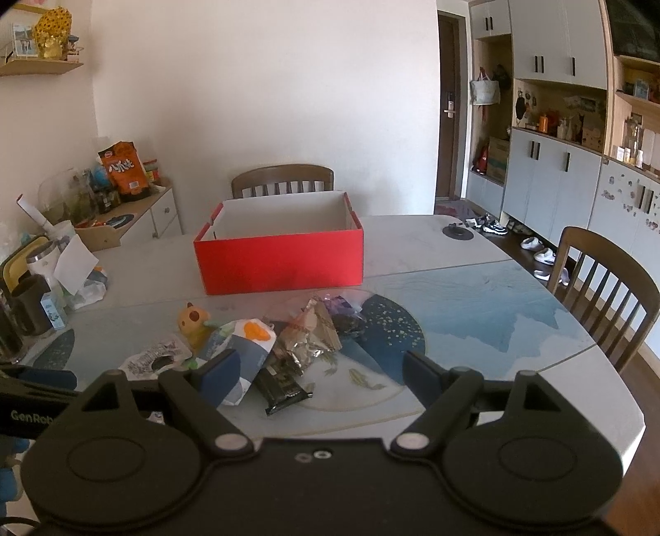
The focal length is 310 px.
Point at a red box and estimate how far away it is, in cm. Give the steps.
Position in the image: (289, 240)
Endpoints: (195, 248), (363, 237)
Apparent size = sqrt((363 - 195)**2 + (248 - 237)**2) = 168 px
Physical size ~ 27.3 cm
Depth = focal length * physical size / apparent size = 310 * 27.3 / 168 = 50.4 cm
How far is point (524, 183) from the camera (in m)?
2.061
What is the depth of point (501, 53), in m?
2.037
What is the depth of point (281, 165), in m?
1.273
